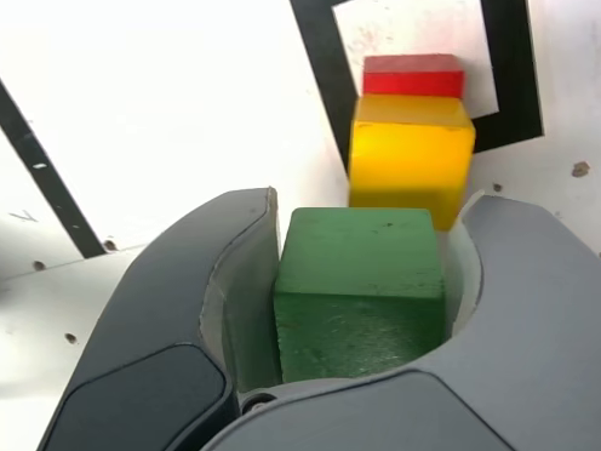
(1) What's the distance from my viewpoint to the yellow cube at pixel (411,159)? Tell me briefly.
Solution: I'd estimate 16.5 cm.
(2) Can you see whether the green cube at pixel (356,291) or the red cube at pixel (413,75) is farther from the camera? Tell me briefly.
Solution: That would be the red cube.
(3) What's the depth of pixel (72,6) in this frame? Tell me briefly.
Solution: Its depth is about 23.6 cm.
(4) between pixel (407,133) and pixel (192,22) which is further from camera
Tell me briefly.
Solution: The more distant is pixel (192,22).
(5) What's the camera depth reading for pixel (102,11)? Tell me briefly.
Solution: Somewhere near 23.5 cm.
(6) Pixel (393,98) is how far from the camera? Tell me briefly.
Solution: Pixel (393,98) sits about 18.8 cm away.
